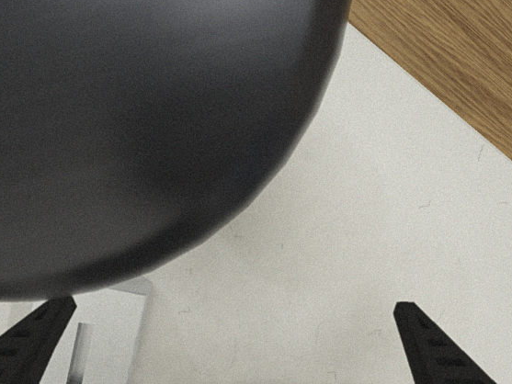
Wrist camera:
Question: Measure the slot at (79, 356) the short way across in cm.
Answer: 0.6 centimeters

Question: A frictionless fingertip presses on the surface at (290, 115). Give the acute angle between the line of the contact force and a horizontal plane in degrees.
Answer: 45°

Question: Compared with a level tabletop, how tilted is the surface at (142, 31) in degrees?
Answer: 0°

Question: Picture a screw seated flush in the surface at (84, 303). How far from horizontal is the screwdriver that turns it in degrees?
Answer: 90°

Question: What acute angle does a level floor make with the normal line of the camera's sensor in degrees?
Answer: 77°

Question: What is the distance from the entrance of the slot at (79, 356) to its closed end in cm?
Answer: 0.5 centimeters

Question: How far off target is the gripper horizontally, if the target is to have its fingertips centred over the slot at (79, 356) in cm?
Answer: 7.9 centimeters

